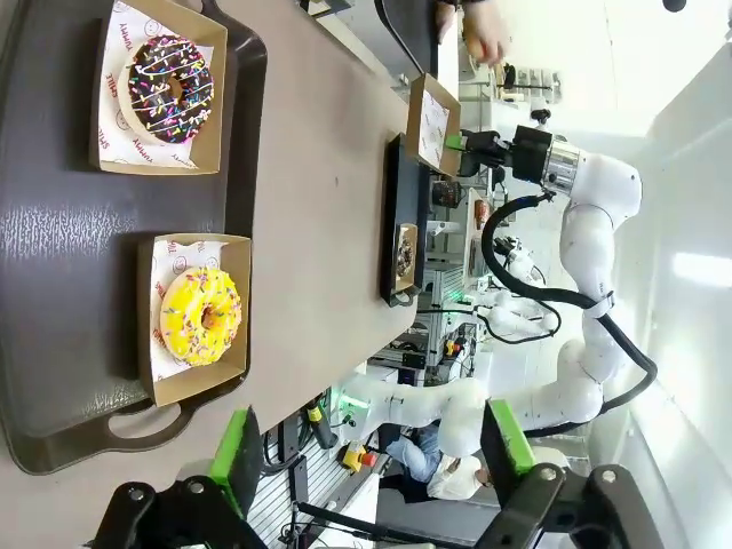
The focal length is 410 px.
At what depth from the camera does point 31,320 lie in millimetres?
227

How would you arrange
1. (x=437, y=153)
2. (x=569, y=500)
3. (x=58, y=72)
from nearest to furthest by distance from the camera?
(x=569, y=500) < (x=58, y=72) < (x=437, y=153)

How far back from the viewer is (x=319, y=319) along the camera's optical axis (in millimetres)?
651

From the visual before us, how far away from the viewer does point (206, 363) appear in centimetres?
36.9

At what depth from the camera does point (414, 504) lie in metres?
3.376

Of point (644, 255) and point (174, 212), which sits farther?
point (644, 255)

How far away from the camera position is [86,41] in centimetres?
23.0

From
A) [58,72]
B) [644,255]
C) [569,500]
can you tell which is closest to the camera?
[569,500]

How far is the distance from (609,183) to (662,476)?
314.7cm

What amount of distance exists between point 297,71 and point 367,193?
1.023 feet

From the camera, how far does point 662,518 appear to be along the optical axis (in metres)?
2.156

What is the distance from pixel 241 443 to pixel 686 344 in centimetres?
353.1

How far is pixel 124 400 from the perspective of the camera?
0.311 metres

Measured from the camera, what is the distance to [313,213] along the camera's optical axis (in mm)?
602

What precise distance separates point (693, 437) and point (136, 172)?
10.939ft

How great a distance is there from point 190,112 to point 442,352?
8.278ft

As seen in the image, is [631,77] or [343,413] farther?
[631,77]

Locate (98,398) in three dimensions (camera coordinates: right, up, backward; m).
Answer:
(-0.222, -0.099, -0.286)

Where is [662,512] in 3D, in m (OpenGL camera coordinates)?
(2.269, -1.775, -2.195)

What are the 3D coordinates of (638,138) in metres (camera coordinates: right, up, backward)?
(2.902, 1.499, -3.542)

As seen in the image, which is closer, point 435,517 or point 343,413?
point 343,413

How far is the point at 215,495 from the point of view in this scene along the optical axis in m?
0.087

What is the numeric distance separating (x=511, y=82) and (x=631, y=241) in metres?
2.443
